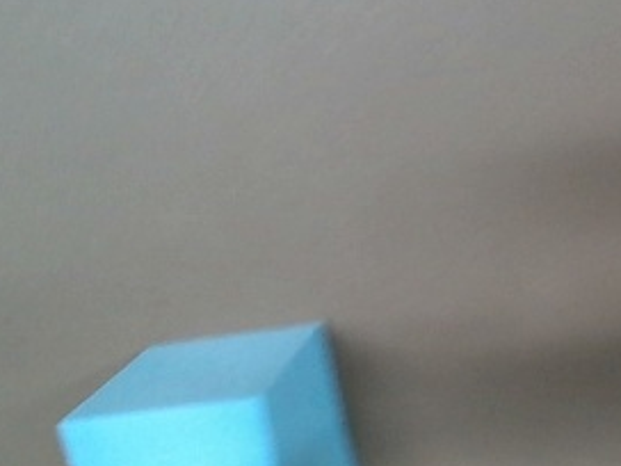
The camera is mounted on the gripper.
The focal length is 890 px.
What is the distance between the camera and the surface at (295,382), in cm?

roughly 27.5 cm

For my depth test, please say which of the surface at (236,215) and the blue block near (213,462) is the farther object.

the surface at (236,215)

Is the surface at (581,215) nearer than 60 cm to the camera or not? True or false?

true

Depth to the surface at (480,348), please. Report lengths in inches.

roughly 11.5 in

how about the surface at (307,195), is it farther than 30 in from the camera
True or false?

false

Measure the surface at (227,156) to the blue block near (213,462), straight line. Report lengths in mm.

roughly 101 mm

